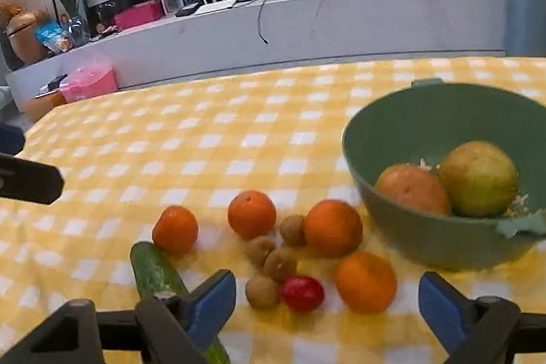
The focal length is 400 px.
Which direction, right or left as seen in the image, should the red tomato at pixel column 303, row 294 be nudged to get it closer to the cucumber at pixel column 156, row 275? left
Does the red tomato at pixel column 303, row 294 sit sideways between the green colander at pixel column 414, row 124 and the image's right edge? no
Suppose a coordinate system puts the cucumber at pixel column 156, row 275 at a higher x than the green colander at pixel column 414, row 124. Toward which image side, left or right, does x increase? left
